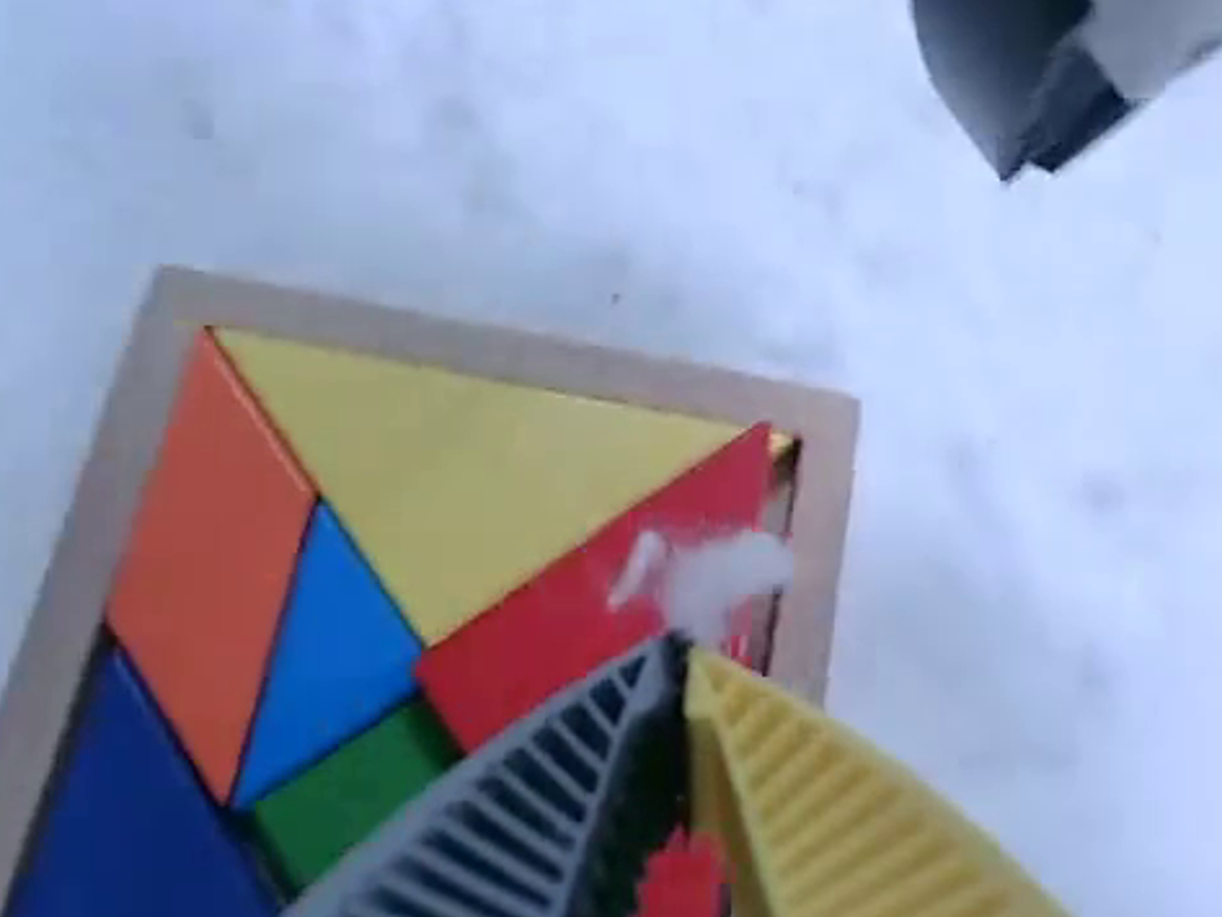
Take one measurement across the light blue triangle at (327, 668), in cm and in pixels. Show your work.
Actual size: about 2.1 cm
Edge pixels: (271, 652), (410, 692)
Size in the image = sqrt((410 - 271)^2 + (692 - 652)^2) = 145 px
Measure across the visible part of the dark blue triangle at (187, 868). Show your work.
Actual size: about 3.6 cm
Edge pixels: (39, 816), (277, 901)
Size in the image = sqrt((277 - 39)^2 + (901 - 816)^2) = 253 px
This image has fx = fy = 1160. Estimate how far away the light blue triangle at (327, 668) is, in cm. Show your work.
Depth = focal length * actual size / size in the image = 1160 * 2.1 / 145 = 16.8 cm
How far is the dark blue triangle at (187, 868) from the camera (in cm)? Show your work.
Depth = focal length * actual size / size in the image = 1160 * 3.6 / 253 = 16.5 cm
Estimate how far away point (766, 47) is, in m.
0.23
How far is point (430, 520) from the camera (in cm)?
18.3
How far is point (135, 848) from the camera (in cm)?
16.3
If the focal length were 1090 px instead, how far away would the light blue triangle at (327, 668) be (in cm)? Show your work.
Depth = focal length * actual size / size in the image = 1090 * 2.1 / 145 = 15.8 cm
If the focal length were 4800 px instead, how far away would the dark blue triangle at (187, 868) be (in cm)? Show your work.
Depth = focal length * actual size / size in the image = 4800 * 3.6 / 253 = 68.3 cm
